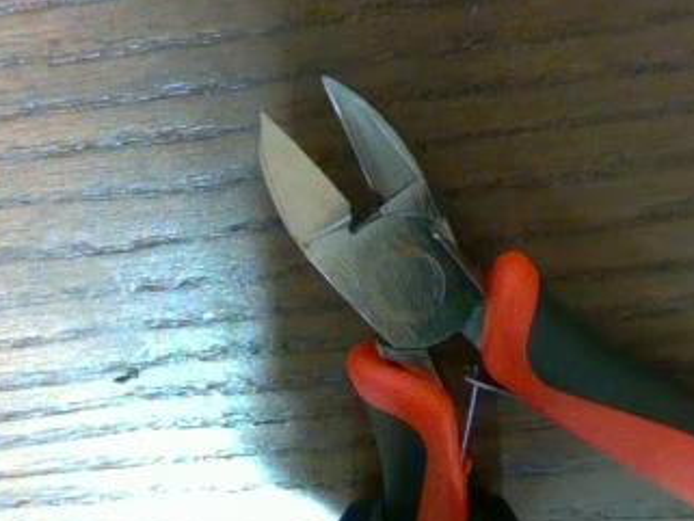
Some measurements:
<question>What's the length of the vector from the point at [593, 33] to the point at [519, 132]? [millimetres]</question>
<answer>12 mm</answer>
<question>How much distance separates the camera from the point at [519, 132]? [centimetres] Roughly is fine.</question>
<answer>8 cm</answer>
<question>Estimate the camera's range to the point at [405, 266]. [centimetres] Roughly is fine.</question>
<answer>8 cm</answer>
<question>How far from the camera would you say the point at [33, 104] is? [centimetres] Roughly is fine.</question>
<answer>8 cm</answer>
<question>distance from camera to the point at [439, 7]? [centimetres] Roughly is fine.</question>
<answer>7 cm</answer>
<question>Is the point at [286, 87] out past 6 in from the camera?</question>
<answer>No</answer>
